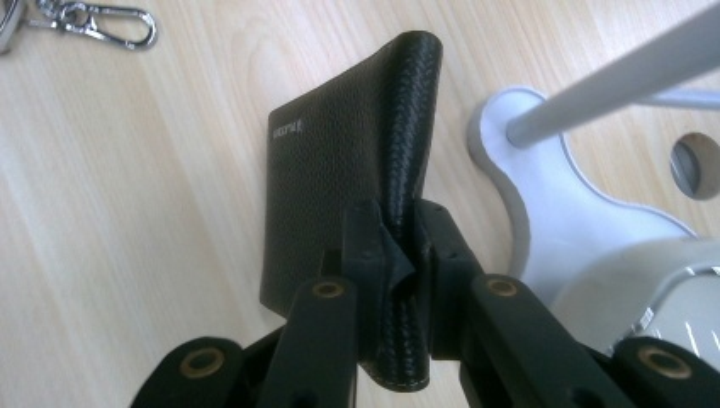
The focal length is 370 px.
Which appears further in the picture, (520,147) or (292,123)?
(520,147)

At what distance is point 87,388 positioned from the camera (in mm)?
183

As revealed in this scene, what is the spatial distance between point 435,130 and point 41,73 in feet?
0.703

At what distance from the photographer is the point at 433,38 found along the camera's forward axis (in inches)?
4.13

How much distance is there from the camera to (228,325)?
0.196 meters

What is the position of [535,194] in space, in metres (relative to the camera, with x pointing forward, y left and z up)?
(0.219, -0.106, 0.006)

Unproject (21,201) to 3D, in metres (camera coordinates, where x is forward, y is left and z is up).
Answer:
(0.183, 0.168, 0.002)

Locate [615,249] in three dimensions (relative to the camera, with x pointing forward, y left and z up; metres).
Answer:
(0.225, -0.158, -0.027)

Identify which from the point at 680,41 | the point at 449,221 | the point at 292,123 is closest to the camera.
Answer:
the point at 449,221

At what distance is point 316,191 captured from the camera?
15.6 centimetres

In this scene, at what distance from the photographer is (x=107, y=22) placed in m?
0.196

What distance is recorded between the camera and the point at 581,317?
16.7 centimetres

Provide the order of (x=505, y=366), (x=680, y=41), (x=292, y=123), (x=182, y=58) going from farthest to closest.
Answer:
1. (x=182, y=58)
2. (x=292, y=123)
3. (x=680, y=41)
4. (x=505, y=366)

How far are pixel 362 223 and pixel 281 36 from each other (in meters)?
0.166

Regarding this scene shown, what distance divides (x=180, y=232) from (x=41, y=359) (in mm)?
89

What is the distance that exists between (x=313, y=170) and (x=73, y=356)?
0.154 metres

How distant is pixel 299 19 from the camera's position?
0.216m

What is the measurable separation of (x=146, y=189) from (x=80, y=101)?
5.7cm

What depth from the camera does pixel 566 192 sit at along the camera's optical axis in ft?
0.730

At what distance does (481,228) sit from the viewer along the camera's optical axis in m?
0.226

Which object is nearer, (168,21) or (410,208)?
(410,208)

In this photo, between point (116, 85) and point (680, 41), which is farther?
point (116, 85)

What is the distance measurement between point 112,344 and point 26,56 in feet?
0.501
